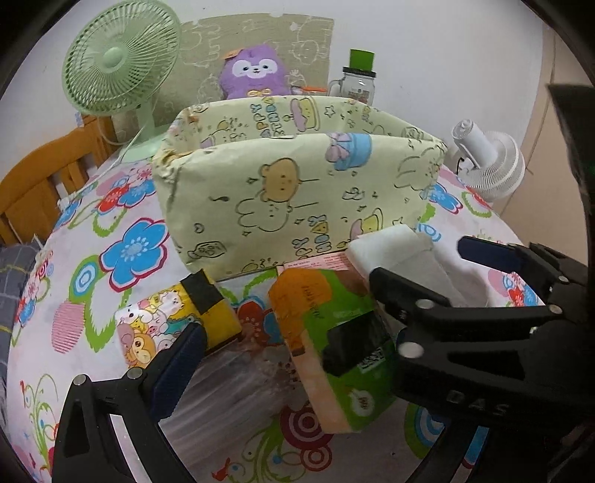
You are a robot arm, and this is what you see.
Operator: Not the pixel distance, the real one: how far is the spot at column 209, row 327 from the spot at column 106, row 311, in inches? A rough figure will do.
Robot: Around 4 in
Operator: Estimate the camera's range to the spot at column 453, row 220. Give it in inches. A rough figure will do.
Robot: Around 9 in
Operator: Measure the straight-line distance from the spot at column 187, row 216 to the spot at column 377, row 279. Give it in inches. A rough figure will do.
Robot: Around 4 in
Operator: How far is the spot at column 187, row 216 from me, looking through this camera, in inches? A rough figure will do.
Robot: Around 4 in
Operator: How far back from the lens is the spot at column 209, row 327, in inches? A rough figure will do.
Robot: Around 4 in
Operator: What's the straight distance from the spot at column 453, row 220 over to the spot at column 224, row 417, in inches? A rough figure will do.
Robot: Around 12 in
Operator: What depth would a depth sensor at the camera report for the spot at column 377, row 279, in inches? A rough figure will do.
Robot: Around 4 in
